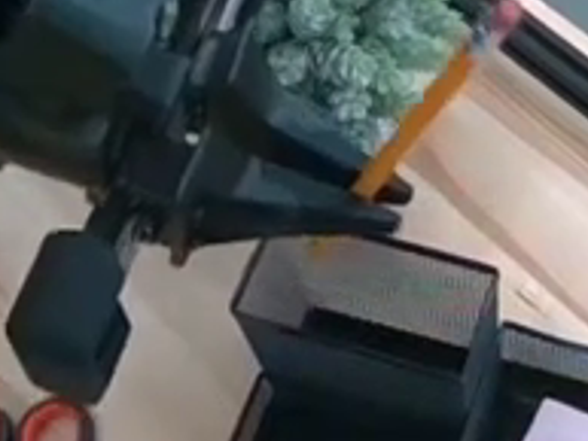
Of the spot at x=284, y=7 and the spot at x=239, y=25, the shallower in depth is the spot at x=239, y=25.
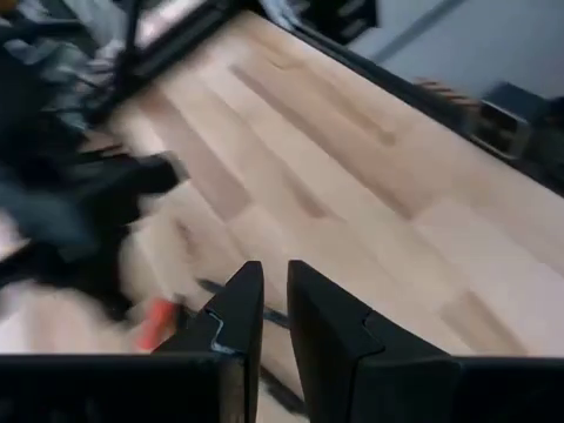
Of the spot at x=488, y=141 and the spot at x=132, y=197, the shallower in depth is the spot at x=132, y=197.
